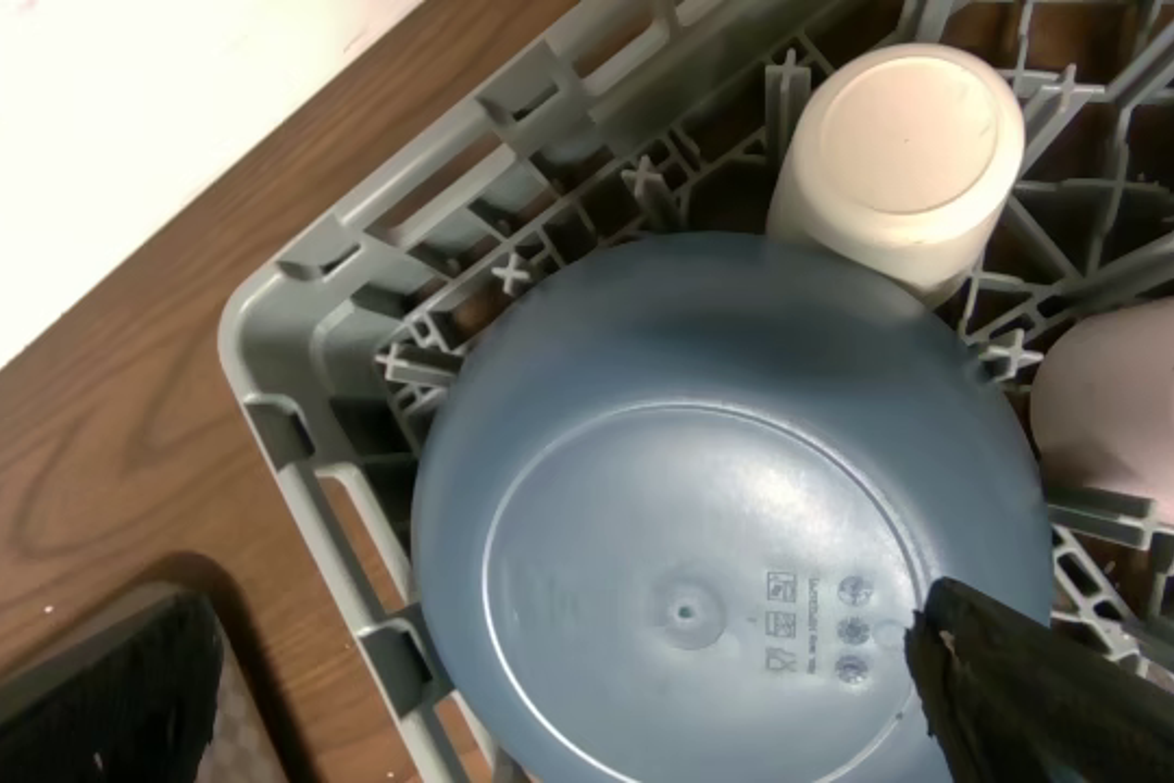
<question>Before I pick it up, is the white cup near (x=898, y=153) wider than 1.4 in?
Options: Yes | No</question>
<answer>Yes</answer>
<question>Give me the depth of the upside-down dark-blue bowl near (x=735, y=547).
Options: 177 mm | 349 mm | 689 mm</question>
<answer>177 mm</answer>
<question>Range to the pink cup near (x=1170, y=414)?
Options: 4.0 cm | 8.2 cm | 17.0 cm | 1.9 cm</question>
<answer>17.0 cm</answer>
